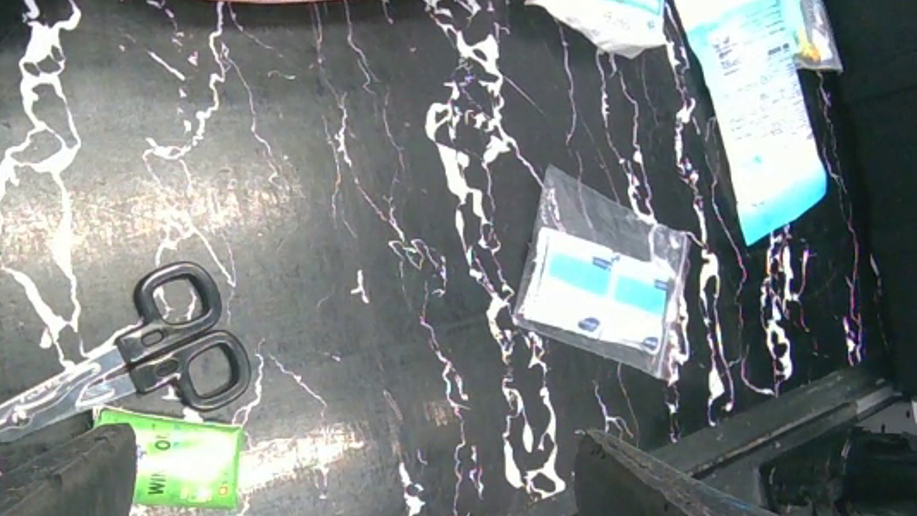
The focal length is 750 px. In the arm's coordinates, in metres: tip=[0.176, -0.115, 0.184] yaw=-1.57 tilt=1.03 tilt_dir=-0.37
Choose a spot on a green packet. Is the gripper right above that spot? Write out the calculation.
Green packet: pixel (186, 449)
Spot straight below the gripper: (134, 414)
Gap right in the picture ~ 0.015 m
Gap up in the picture ~ -0.013 m
Picture right, in the arm's axes = (cos(yaw), sin(yaw)) = (cos(-1.57), sin(-1.57)) = (0.001, -1.000)
Picture up, in the arm's axes = (-sin(yaw), cos(yaw)) = (1.000, 0.001)
Move = gap right * picture right + gap up * picture up = 0.015 * (0.001, -1.000) + (-0.013) * (1.000, 0.001) = (-0.013, -0.015) m
Goal = tip + move = (0.176, -0.115) + (-0.013, -0.015) = (0.163, -0.130) m
Distance to move = sqrt((-0.013)**2 + (-0.015)**2) = 0.01985 m
Lined up (within 0.02 m)? 0.01985 < 0.02, so yes
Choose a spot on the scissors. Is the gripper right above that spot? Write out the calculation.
Scissors: pixel (141, 363)
Spot straight below the gripper: (134, 414)
Gap right in the picture ~ 0.002 m
Gap up in the picture ~ 0.021 m
Picture right, in the arm's axes = (cos(yaw), sin(yaw)) = (cos(-1.57), sin(-1.57)) = (0.001, -1.000)
Picture up, in the arm's axes = (-sin(yaw), cos(yaw)) = (1.000, 0.001)
Move = gap right * picture right + gap up * picture up = 0.002 * (0.001, -1.000) + 0.021 * (1.000, 0.001) = (0.021, -0.002) m
Goal = tip + move = (0.176, -0.115) + (0.021, -0.002) = (0.197, -0.117) m
Distance to move = sqrt(0.021**2 + (-0.002)**2) = 0.021 m
Lined up (within 0.02 m)? 0.021 >= 0.02, so no
